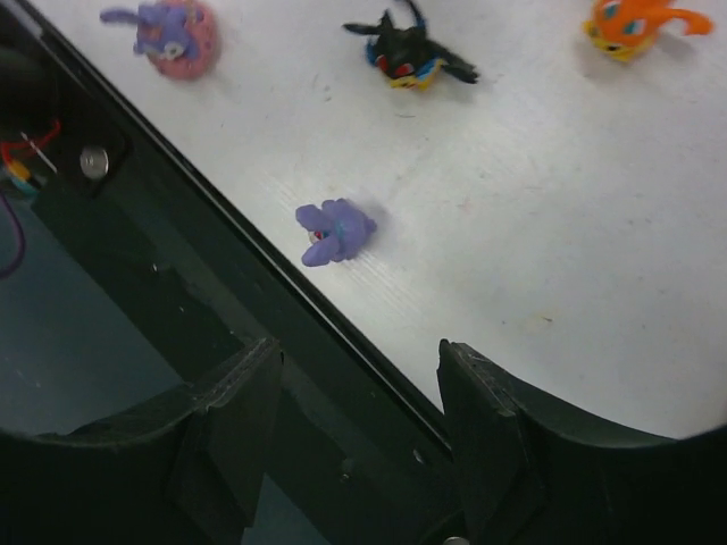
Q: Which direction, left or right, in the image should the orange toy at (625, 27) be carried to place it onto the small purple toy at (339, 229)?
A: Left
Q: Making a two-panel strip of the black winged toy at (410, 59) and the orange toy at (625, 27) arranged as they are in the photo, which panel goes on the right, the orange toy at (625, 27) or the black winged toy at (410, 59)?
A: The orange toy
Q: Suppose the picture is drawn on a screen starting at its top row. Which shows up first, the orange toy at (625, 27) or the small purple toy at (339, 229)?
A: The orange toy
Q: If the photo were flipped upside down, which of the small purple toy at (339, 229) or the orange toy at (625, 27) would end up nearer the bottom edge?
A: The orange toy
